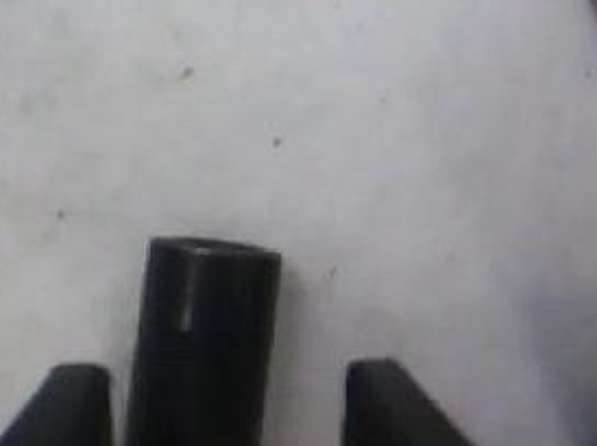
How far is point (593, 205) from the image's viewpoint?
156 millimetres

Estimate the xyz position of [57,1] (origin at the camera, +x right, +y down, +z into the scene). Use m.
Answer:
(-0.034, -0.031, 0.146)

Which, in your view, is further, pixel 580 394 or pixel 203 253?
pixel 580 394

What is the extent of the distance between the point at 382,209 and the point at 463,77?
0.88 inches

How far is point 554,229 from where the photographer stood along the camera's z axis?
15.5cm

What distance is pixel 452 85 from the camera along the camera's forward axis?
153 mm

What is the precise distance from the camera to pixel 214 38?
14.8 cm

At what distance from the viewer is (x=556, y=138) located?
6.10 inches

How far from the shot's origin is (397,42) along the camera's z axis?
15.1cm

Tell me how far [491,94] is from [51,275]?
67 millimetres

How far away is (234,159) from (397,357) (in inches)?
1.42

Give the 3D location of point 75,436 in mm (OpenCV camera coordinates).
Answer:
(-20, 19, 98)

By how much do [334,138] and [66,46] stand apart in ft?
0.131

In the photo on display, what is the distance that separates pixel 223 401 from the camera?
0.136 metres

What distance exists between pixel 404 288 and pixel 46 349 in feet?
0.166

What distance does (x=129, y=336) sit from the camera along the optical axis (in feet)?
0.488

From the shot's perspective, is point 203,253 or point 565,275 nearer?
point 203,253

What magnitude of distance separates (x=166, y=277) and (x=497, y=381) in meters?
0.051

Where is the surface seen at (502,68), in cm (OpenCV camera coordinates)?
(2.9, -2.2, 15.3)

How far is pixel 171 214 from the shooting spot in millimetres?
149
